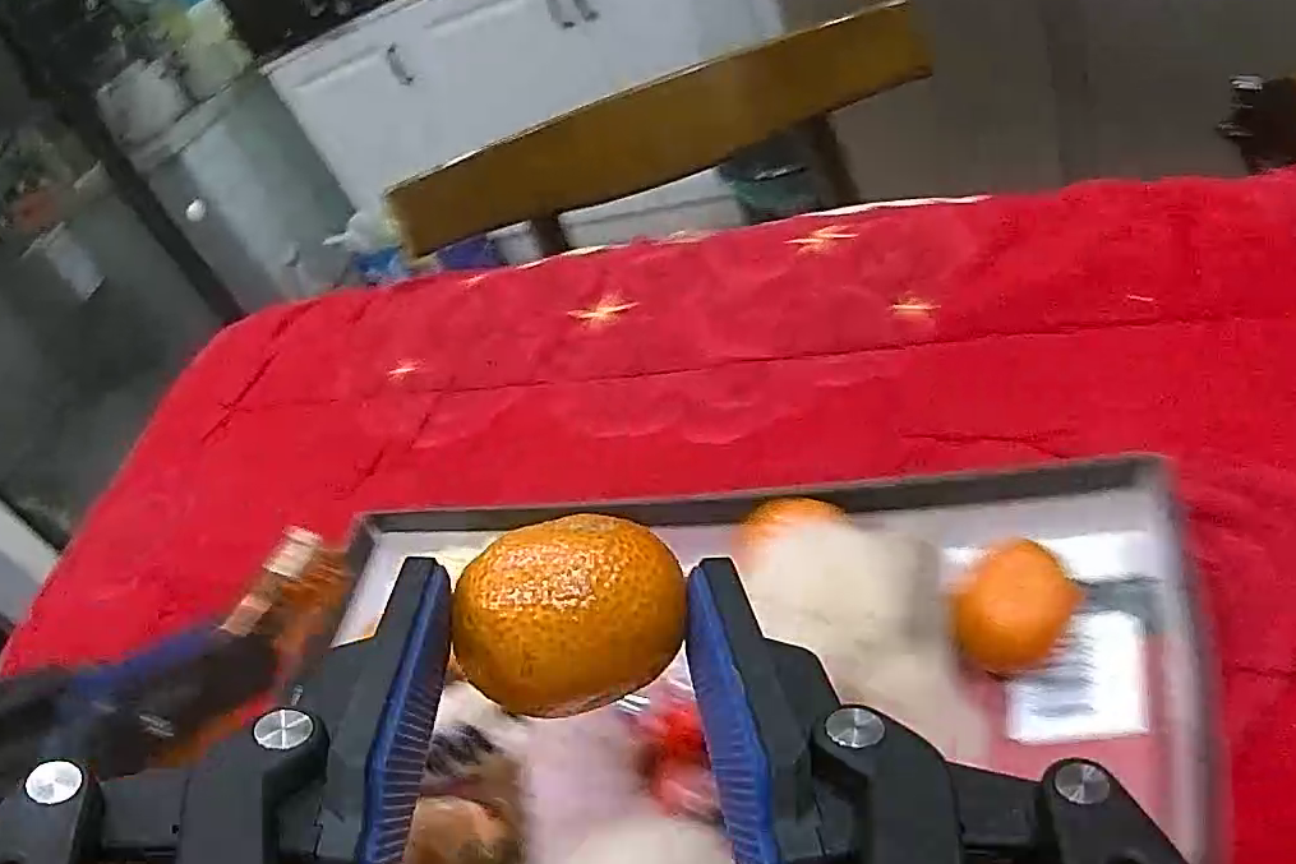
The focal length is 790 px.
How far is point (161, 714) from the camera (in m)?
0.16
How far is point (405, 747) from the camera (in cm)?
8.3
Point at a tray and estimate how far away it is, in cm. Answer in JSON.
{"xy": [1111, 516], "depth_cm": 20.4}
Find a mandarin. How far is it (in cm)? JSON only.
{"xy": [571, 614], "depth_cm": 10.8}
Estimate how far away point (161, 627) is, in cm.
40.1
